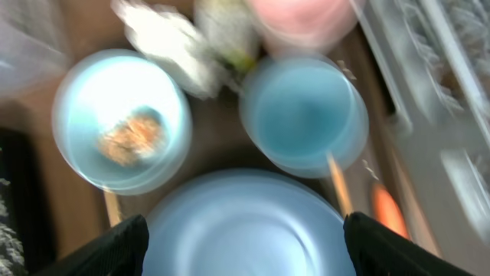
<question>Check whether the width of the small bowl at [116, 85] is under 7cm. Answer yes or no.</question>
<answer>No.</answer>
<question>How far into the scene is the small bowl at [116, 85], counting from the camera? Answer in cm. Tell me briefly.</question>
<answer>Approximately 23.4cm.</answer>
